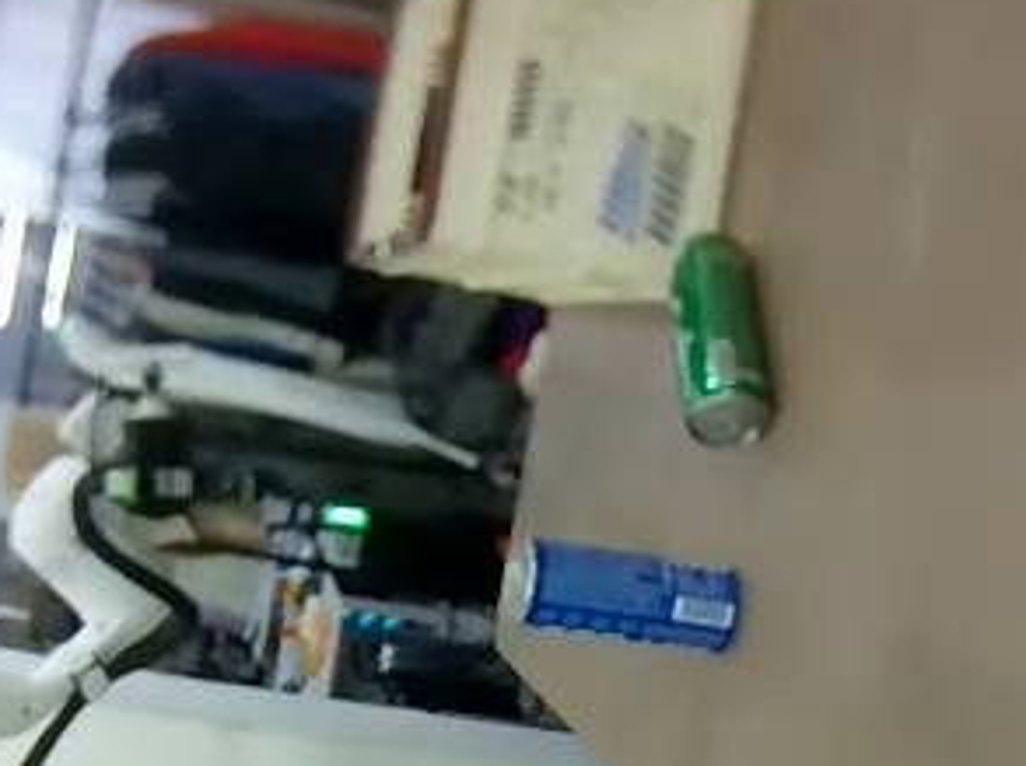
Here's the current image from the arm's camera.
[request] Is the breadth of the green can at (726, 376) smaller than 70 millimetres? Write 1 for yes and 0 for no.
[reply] 1
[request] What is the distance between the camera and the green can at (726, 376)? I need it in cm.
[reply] Close to 68.7 centimetres.
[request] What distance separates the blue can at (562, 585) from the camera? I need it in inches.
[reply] The camera is 27.1 inches from the blue can at (562, 585).
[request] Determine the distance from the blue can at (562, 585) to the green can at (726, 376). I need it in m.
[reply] About 0.149 metres, straight-line.
